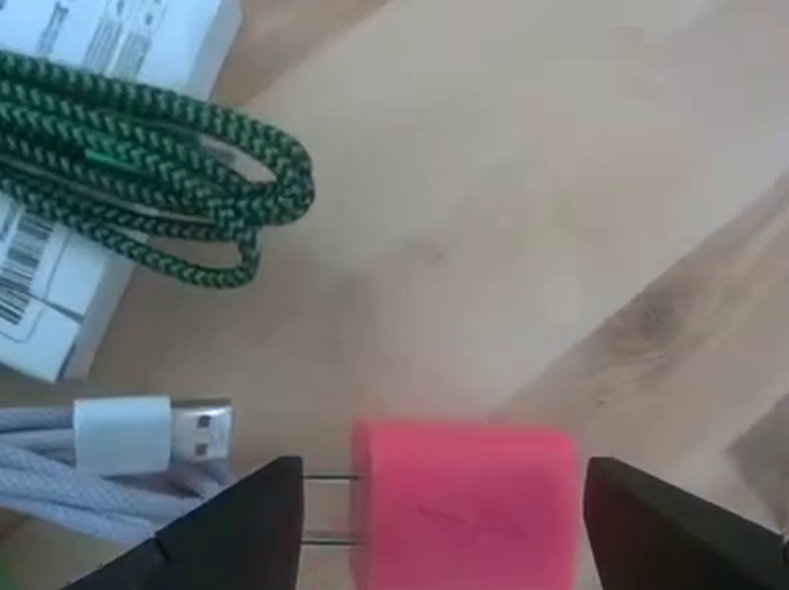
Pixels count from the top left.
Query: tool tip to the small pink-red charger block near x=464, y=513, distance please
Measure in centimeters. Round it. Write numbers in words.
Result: One centimetre.
